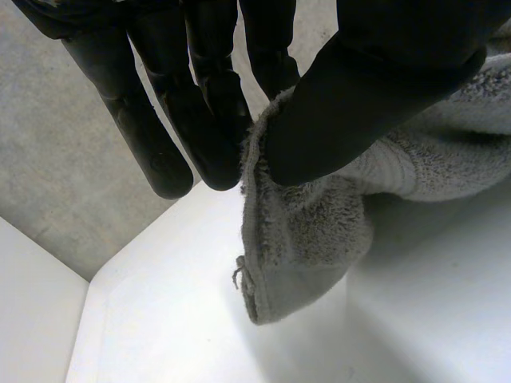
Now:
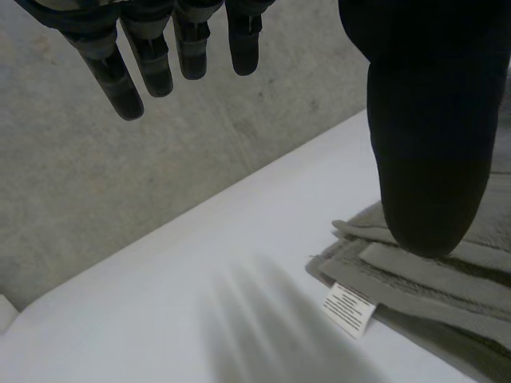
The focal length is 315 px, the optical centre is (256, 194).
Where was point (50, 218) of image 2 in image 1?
[95, 191]
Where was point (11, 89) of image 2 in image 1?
[29, 69]
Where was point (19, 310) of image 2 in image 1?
[88, 280]
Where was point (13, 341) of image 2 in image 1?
[99, 303]
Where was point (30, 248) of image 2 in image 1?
[83, 223]
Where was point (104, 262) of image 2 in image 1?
[154, 225]
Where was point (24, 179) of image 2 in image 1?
[62, 158]
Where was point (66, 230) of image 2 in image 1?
[112, 201]
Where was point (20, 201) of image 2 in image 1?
[64, 180]
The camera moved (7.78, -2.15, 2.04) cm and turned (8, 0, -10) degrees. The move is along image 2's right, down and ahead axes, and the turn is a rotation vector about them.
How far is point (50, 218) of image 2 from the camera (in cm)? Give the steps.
Same point in image 1: (95, 191)
Lens distortion: small
Corrected for the turn = (95, 191) rotated by (-8, 0, 10) degrees = (94, 207)
Parallax in x = 94 - 50 = 44 px
Pixels from centre = 94 - 256 = -162 px
Depth = (focal length × move right - pixels from centre × move ahead) / parallax = (315 × 7.78 - (-162) × 2.04) / 44 = (2450.7 - (-330.48)) / 44 = 2781.18 / 44 = 63.2 cm
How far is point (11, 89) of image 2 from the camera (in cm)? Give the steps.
Same point in image 1: (29, 69)
Lens distortion: small
Corrected for the turn = (29, 69) rotated by (-8, 0, 10) degrees = (61, 82)
Parallax in x = 61 - 11 = 50 px
Pixels from centre = 61 - 256 = -195 px
Depth = (focal length × move right - pixels from centre × move ahead) / parallax = (315 × 7.78 - (-195) × 2.04) / 50 = (2450.7 - (-397.8)) / 50 = 2848.5 / 50 = 57.0 cm
